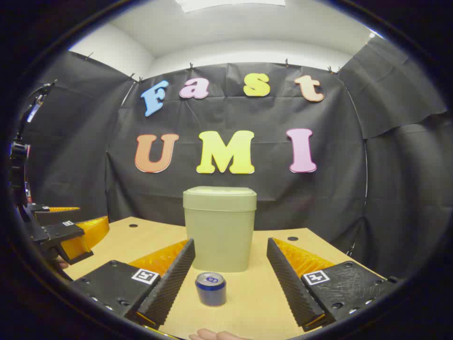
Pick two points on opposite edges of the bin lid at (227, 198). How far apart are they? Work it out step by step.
Real size: about 19.5 cm
Opposite edges: (183, 197), (256, 200)
Size in the image = sqrt((256 - 183)^2 + (200 - 197)^2) = 73 px
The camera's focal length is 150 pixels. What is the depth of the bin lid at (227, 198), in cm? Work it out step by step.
Depth = focal length * real size / size in the image = 150 * 19.5 / 73 = 40.1 cm
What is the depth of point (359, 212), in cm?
70.3
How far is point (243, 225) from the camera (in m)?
0.39
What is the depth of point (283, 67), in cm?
87.7
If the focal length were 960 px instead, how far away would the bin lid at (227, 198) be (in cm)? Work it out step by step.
Depth = focal length * real size / size in the image = 960 * 19.5 / 73 = 256.4 cm
